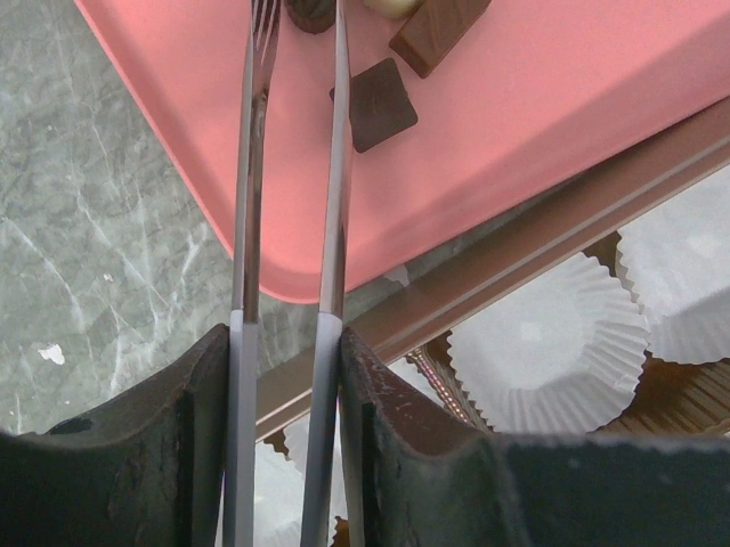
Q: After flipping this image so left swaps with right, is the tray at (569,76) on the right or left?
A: Left
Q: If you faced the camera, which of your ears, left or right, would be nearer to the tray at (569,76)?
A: Left
